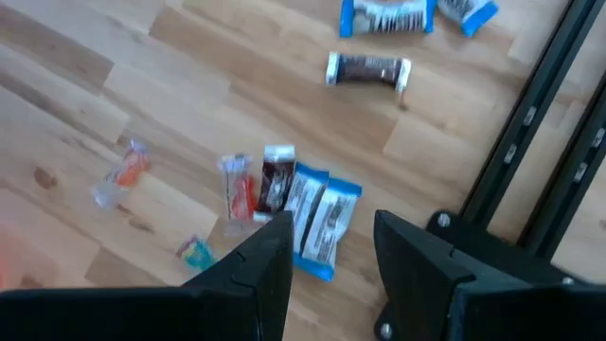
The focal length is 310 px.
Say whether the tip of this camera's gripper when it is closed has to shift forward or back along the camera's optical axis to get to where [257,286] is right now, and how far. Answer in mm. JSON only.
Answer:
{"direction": "back", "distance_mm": 50}

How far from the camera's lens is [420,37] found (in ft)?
0.99

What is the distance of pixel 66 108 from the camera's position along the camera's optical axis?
13.63 inches

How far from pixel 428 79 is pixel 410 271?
0.866 ft

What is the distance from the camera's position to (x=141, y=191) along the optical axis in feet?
1.07

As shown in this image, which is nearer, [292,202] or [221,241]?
[292,202]

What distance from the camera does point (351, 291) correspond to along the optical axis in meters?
0.29

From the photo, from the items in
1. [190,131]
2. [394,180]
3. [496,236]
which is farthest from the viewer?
[190,131]

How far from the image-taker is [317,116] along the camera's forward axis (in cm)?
30.8

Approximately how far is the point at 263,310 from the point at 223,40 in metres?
0.32

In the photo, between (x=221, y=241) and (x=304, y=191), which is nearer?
(x=304, y=191)

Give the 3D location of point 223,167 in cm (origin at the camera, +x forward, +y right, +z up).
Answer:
(31.4, -8.7, 0.3)

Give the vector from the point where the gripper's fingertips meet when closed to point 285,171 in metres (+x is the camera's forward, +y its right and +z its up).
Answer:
(0.186, -0.033, 0.017)

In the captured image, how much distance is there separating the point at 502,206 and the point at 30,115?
51.3cm

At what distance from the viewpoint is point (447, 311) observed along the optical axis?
2.41 inches

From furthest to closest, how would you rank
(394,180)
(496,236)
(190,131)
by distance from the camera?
(190,131), (394,180), (496,236)

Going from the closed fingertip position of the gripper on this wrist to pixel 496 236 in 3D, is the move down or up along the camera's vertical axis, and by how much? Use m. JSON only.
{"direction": "down", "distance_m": 0.036}

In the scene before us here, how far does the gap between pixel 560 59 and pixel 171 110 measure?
379 mm

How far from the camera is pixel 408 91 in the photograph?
0.30m

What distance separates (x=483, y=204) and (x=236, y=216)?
0.23 metres

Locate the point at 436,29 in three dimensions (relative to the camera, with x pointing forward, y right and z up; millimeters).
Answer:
(299, 126, 138)

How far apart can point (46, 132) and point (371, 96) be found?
0.36 meters

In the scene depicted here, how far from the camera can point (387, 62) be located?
0.29 metres

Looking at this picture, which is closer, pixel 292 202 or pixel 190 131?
pixel 292 202

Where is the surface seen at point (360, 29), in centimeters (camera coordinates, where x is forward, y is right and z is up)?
(30.2, 5.1, 13.9)

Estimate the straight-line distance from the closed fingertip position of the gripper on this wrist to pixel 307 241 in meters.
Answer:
0.17

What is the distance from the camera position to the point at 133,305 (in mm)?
34
